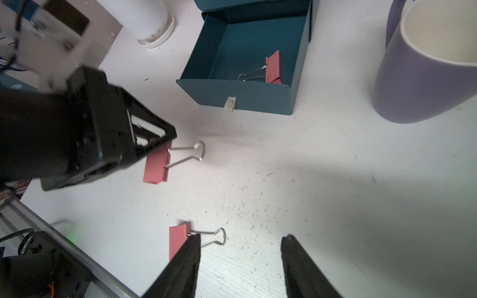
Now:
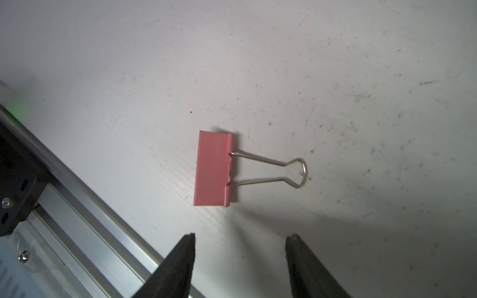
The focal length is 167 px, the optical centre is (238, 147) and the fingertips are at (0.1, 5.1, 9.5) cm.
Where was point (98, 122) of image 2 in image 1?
[119, 232]
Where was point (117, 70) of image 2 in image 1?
[128, 199]
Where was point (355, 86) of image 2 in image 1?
[241, 183]
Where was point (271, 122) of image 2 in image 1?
[206, 211]
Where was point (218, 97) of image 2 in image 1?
[180, 203]
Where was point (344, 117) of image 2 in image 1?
[238, 200]
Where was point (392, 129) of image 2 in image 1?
[260, 201]
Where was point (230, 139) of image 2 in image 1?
[185, 227]
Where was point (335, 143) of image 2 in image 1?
[236, 215]
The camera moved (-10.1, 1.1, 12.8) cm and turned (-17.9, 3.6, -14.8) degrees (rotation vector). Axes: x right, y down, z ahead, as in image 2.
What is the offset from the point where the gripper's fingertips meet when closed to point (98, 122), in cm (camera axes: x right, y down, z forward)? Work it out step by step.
In image 1: (119, 232)
Lens distortion: small, but non-square pixels can throw off triangulation
Depth by eye ≈ 16.8 cm
Right of the camera ≈ -14.2 cm
Down from the camera ≈ -2.4 cm
From the fingertips = (right, down, depth) - fingertips = (-14.2, -2.4, 16.8) - (0.1, 5.1, 9.5) = (-14.3, -7.5, 7.3) cm
Would closing now pinch that exact spot? no
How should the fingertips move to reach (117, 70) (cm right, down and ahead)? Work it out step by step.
In image 1: (128, 199)
Lens distortion: small, but non-square pixels can throw off triangulation
Depth by eye ≈ 17.1 cm
Right of the camera ≈ -12.5 cm
Down from the camera ≈ -7.4 cm
From the fingertips = (right, down, depth) - fingertips = (-12.5, -7.4, 17.1) - (0.1, 5.1, 9.5) = (-12.6, -12.5, 7.6) cm
Would closing now pinch that exact spot? no
